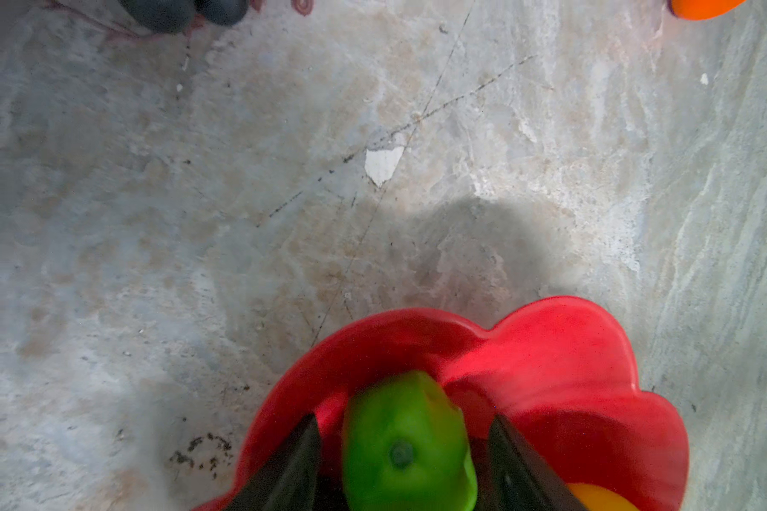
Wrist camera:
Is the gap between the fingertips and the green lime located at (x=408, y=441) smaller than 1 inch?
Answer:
Yep
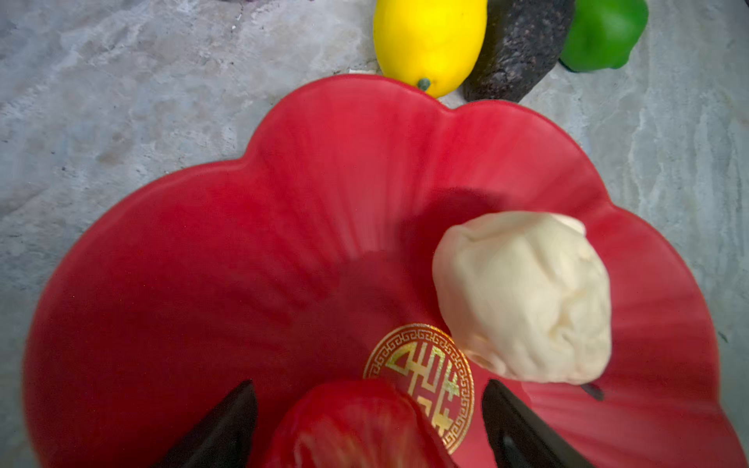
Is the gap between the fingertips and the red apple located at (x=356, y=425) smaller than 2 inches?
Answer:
Yep
